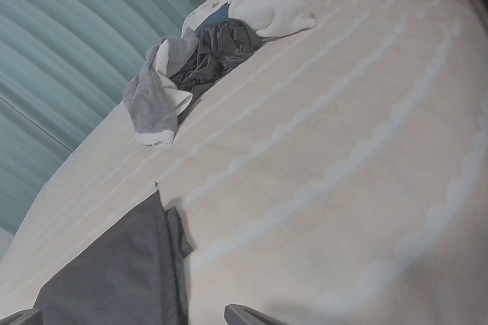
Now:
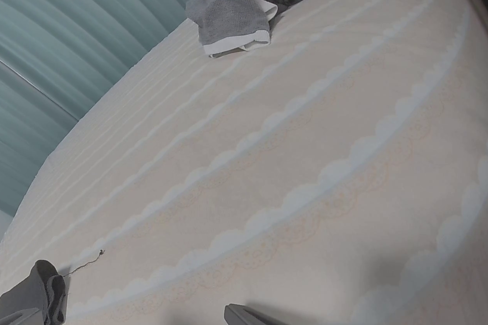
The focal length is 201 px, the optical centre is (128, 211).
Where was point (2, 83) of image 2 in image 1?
[1, 116]
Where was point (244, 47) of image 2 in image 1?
[154, 145]
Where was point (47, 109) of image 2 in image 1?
[42, 140]
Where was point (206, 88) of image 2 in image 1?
[119, 186]
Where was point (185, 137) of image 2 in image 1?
[92, 234]
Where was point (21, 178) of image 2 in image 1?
[21, 200]
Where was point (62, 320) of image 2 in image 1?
out of view
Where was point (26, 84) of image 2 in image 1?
[23, 117]
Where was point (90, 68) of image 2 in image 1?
[81, 103]
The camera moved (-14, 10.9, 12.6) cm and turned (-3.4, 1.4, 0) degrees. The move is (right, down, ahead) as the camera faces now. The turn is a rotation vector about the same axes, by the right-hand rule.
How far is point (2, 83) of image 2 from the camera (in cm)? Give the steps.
Same point in image 1: (1, 116)
Lens distortion: too large to triangulate
Depth ≈ 131.2 cm
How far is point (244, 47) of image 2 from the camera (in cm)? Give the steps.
Same point in image 1: (154, 145)
Lens distortion: too large to triangulate
Depth ≈ 22.8 cm
